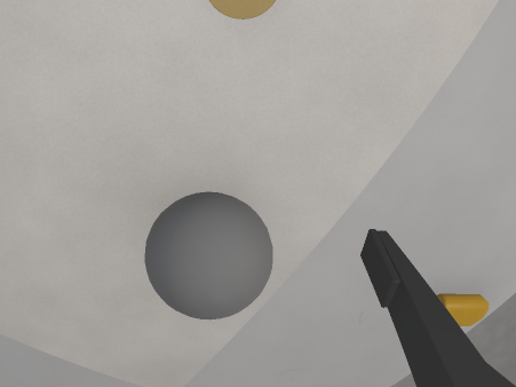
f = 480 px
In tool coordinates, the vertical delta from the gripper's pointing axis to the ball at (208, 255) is 1.1cm down.
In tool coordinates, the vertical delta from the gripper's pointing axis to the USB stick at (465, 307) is 7.5cm down.
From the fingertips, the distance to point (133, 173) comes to 4.2cm.
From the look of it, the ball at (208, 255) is 12.0cm from the camera.
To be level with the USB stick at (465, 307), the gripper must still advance 3.1cm.
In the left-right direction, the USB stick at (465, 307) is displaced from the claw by 12.3cm to the right.
